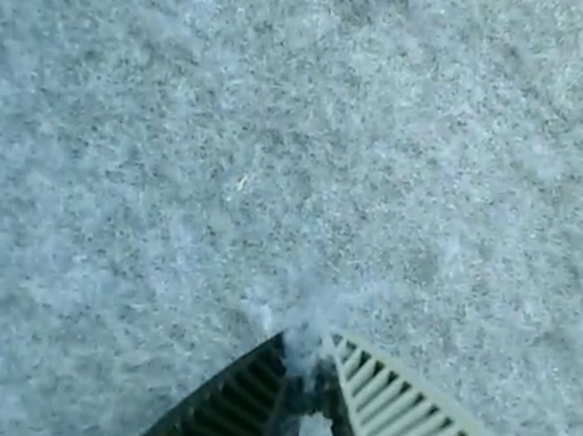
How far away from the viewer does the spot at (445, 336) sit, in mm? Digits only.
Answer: 149
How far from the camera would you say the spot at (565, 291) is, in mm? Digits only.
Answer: 156
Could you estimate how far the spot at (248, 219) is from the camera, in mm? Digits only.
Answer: 143
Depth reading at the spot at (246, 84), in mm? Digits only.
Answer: 147
